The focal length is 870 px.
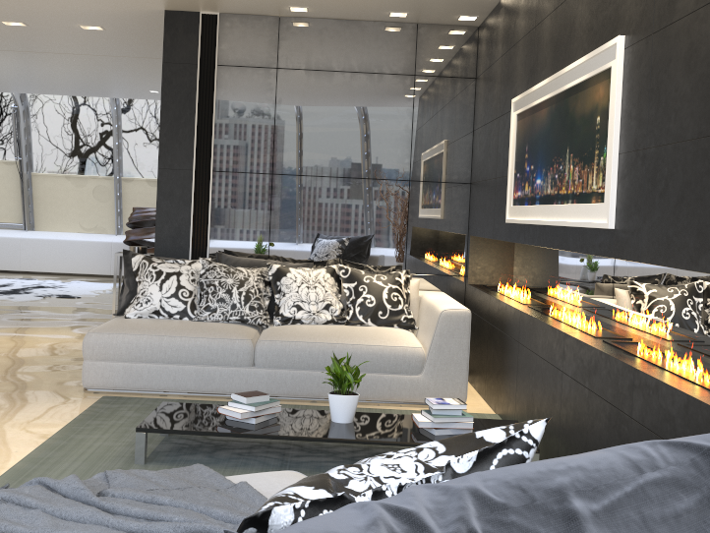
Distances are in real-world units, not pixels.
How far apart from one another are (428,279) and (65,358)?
305cm

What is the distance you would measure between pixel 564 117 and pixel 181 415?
99.2 inches

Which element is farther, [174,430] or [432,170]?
[432,170]

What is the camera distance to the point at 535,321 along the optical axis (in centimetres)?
492

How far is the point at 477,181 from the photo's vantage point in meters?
6.96

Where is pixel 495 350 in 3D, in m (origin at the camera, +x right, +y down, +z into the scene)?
(0.96, 0.57, 6.01)

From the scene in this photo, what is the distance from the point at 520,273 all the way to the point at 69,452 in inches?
152

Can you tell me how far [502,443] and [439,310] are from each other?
178 inches

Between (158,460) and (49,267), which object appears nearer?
(158,460)

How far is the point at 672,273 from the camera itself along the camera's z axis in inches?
156

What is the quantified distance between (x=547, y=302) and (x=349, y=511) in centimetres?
499

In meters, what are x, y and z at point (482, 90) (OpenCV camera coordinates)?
(1.01, -1.40, 6.91)

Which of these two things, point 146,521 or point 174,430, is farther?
point 174,430

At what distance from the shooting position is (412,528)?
107cm

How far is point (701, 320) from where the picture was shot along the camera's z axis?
3655mm

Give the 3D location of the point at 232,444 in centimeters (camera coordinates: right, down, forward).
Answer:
(-67, 96, 478)

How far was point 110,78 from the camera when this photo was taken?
1119cm

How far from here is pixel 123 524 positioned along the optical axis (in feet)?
7.11

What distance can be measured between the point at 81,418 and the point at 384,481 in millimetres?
4141

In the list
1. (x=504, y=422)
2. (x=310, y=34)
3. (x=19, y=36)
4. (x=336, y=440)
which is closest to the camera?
(x=336, y=440)

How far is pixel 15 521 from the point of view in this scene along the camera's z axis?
2.26m

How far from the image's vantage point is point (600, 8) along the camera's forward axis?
395cm

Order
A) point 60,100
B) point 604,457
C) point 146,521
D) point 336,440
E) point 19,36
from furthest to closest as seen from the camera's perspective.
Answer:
point 60,100
point 19,36
point 336,440
point 146,521
point 604,457
